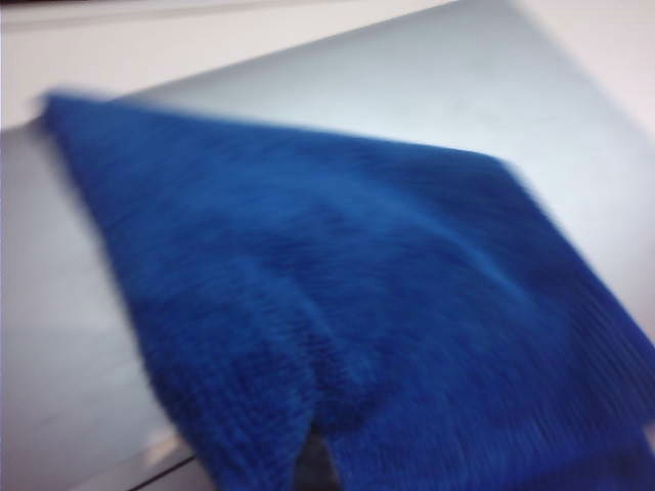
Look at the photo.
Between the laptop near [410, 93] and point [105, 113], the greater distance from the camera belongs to the laptop near [410, 93].
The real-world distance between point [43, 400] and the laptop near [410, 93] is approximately 19.1 centimeters.
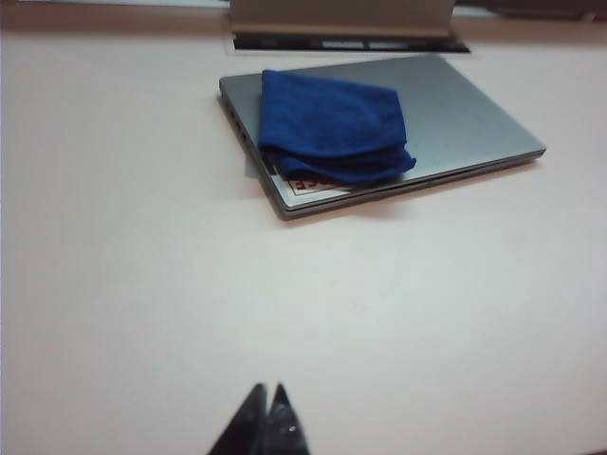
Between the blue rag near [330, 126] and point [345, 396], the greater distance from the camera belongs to the blue rag near [330, 126].
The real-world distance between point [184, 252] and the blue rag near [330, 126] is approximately 19.2 centimeters.
